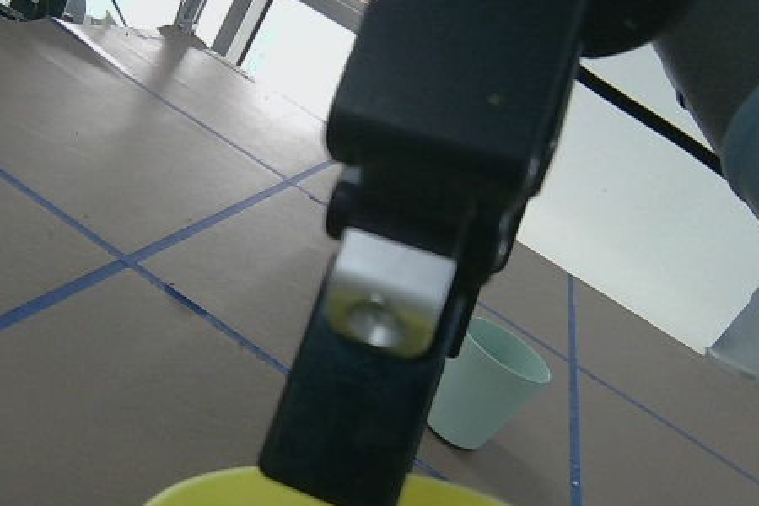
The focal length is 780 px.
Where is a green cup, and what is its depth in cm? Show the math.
Location: (496, 373)
Opposite edges: (454, 443), (518, 338)
Span in the image = √((518 − 454)² + (443 − 338)²) = 123 px
Physical span ≈ 10.0 cm
Depth = focal length × physical span / span in the image = 780 × 10.0 / 123 = 63.4 cm
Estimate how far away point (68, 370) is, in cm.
47.0
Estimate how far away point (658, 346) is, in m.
1.146
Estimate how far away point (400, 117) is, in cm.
11.2
